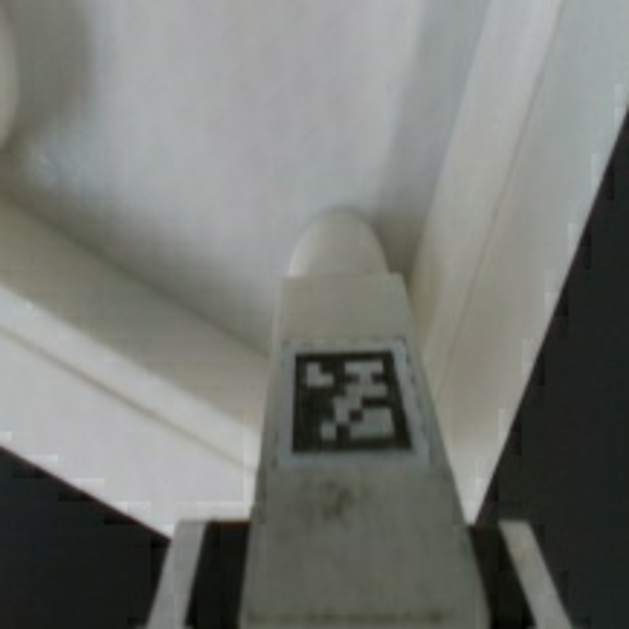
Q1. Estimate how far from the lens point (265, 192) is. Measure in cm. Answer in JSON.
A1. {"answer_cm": 13.8}

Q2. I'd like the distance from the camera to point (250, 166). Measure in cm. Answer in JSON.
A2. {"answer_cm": 13.6}

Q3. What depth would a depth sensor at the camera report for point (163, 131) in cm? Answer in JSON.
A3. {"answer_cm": 13.5}

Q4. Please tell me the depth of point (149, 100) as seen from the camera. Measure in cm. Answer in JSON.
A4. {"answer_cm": 13.2}

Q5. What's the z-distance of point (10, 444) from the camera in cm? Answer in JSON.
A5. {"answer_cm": 13.1}

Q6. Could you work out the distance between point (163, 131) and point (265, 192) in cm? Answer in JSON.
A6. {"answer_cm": 3.1}

